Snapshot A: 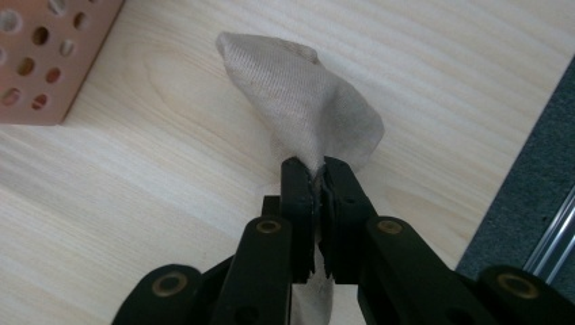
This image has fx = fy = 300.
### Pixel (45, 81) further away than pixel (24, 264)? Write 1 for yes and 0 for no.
0

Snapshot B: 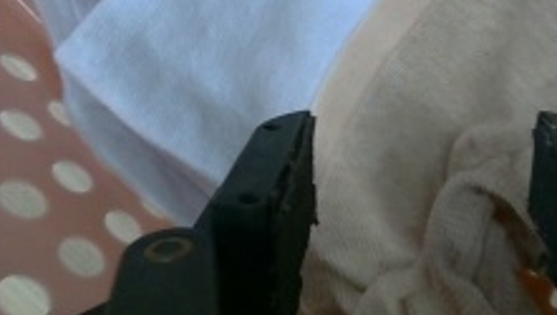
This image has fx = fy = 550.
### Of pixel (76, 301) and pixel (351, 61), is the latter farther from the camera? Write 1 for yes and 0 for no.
1

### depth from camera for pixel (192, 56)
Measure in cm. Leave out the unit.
12.3

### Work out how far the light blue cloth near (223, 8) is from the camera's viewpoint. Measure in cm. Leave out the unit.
12.4

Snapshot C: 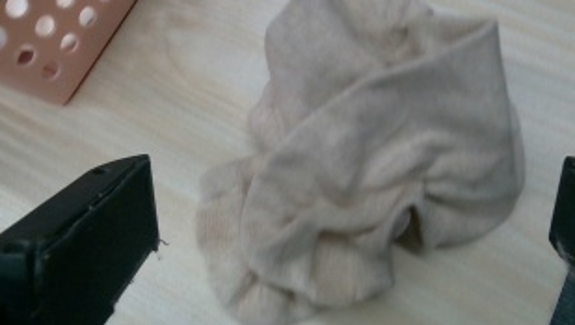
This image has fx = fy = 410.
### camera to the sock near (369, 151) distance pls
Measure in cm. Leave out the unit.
16.0

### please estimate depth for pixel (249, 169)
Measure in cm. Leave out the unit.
18.7

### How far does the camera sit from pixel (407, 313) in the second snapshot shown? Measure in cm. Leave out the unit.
11.9

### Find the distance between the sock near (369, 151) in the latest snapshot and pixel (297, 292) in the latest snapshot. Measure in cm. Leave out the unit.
6.7

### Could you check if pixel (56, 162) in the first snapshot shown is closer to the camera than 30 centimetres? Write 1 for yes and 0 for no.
1

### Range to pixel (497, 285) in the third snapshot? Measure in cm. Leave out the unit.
16.1

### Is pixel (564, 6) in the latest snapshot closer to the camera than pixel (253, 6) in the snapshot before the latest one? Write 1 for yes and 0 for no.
0

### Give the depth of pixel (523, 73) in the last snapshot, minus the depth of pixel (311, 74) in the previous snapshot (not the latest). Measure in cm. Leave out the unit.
3.7

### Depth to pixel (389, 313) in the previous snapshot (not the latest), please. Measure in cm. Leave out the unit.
12.1

